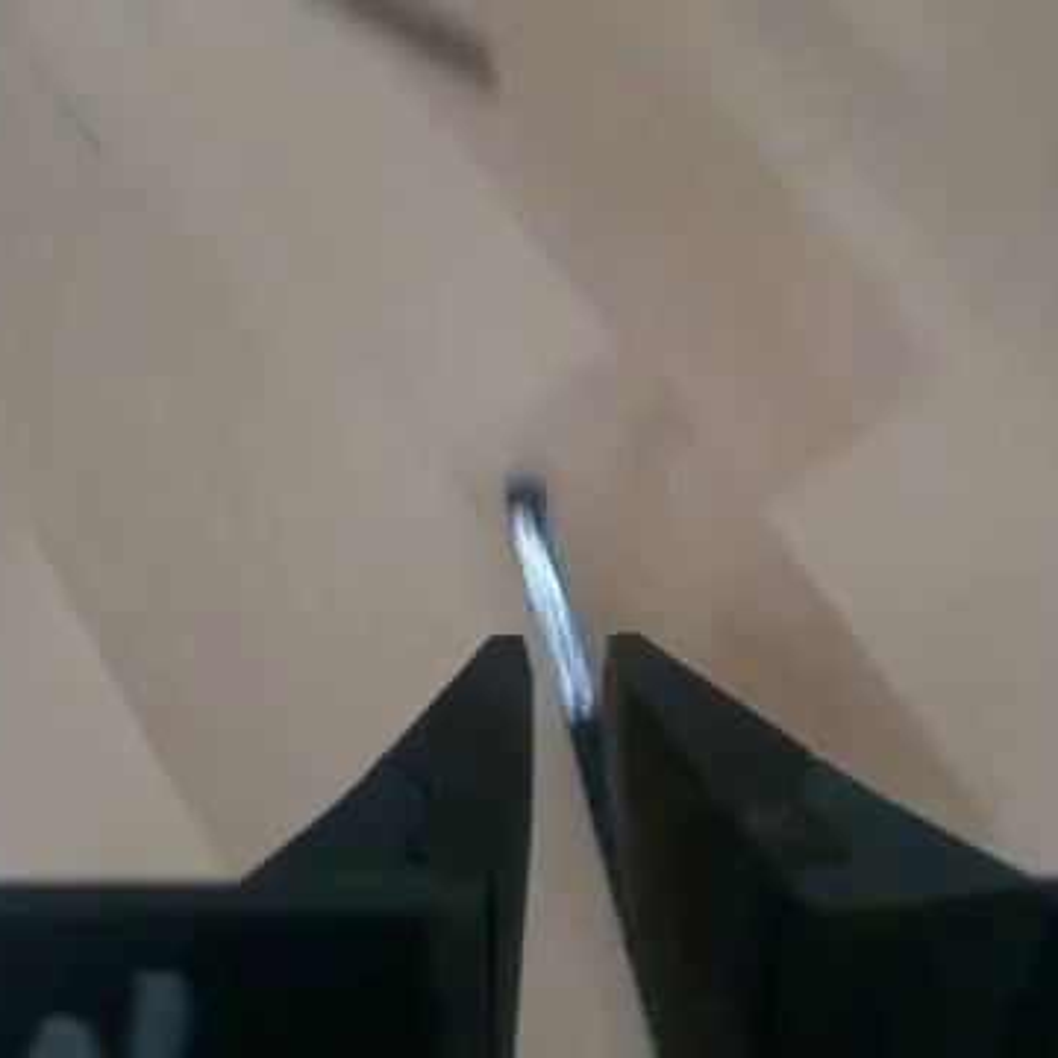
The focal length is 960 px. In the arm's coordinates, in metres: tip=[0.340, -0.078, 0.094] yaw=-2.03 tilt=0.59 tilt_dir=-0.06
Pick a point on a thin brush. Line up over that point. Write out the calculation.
Thin brush: pixel (545, 601)
Where the gripper would land: (636, 700)
Offset right in the image ≈ -0.018 m
Offset up in the image ≈ 0.021 m
Image right, in the arm's axes = (cos(yaw), sin(yaw)) = (cos(-2.03), sin(-2.03)) = (-0.443, -0.896)
Image up, in the arm's axes = (-sin(yaw), cos(yaw)) = (0.896, -0.443)
Move = offset right × image right + offset up × image up = -0.018 × (-0.443, -0.896) + 0.021 × (0.896, -0.443) = (0.027, 0.007) m
Goal = tip + move = (0.340, -0.078) + (0.027, 0.007) = (0.367, -0.071) m
Distance to move = √(0.027² + 0.007²) = 0.028 m
Lined up already (within 0.02 m)? 0.028 ≥ 0.02, so no
